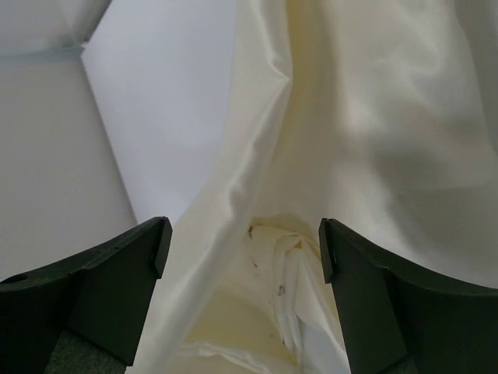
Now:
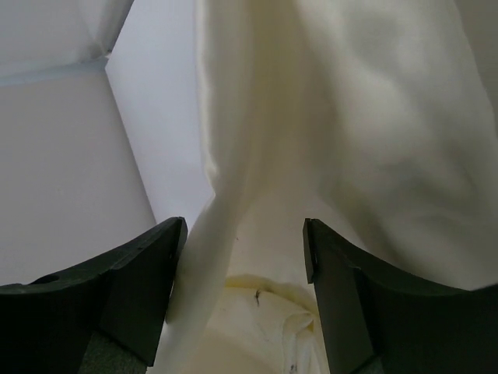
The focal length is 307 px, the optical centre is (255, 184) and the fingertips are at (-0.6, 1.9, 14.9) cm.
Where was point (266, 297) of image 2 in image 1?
[258, 229]
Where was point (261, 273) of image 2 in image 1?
[255, 214]
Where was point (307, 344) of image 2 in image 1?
[293, 257]
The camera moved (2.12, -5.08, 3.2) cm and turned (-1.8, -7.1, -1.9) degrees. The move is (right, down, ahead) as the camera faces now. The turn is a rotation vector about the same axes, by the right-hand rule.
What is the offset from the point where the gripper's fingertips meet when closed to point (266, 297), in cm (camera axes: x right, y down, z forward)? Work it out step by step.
Same point in image 1: (258, 229)
Lens distortion: small
With the camera's turn undone = (258, 229) rotated by (1.8, 7.1, 1.9) degrees = (295, 220)
Parallax in y = 220 - 297 = -77 px
Pixels from centre = 220 - 184 = 36 px
Depth = (focal length × move down - pixels from centre × move ahead) / parallax = (307 × (-5.08) - 36 × 3.2) / (-77) = (-1559.56 - 115.2) / (-77) = -1674.76 / (-77) = 21.8 cm
Right of the camera = (x - centre x) × depth / focal length = (266 - 255) × 21.8 / 307 = 0.8 cm
Down from the camera = (y - centre y) × depth / focal length = (297 - 184) × 21.8 / 307 = 8.0 cm
Offset = (right, down, depth) - fingertips = (0.8, 8.0, 21.8) - (-0.6, 1.9, 14.9) = (1.4, 6.1, 6.9) cm
Between the fingers? no
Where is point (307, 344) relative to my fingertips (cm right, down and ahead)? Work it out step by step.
Same point in image 1: (293, 257)
Lens distortion: small
With the camera's turn undone = (293, 257) rotated by (1.8, 7.1, 1.9) degrees = (330, 250)
Parallax in y = 250 - 344 = -94 px
Pixels from centre = 250 - 184 = 66 px
Depth = (focal length × move down - pixels from centre × move ahead) / parallax = (307 × (-5.08) - 66 × 3.2) / (-94) = (-1559.56 - 211.2) / (-94) = -1770.76 / (-94) = 18.8 cm
Right of the camera = (x - centre x) × depth / focal length = (307 - 255) × 18.8 / 307 = 3.2 cm
Down from the camera = (y - centre y) × depth / focal length = (344 - 184) × 18.8 / 307 = 9.8 cm
Offset = (right, down, depth) - fingertips = (3.2, 9.8, 18.8) - (-0.6, 1.9, 14.9) = (3.8, 7.9, 3.9) cm
Between the fingers? no
